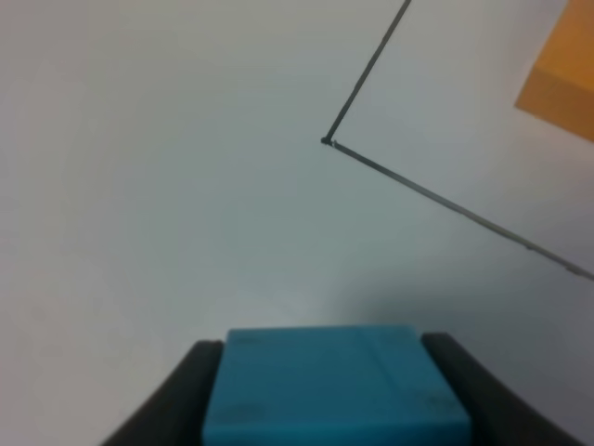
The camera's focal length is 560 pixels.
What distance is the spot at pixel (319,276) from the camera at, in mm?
It's about 236 mm away.

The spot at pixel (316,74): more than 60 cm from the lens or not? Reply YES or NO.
NO

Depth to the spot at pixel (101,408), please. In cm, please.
Roughly 10.8 cm from the viewpoint.

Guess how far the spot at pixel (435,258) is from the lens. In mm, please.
Roughly 229 mm.

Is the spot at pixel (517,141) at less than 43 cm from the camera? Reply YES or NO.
YES

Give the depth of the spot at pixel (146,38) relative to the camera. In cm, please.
Depth: 27.4 cm.

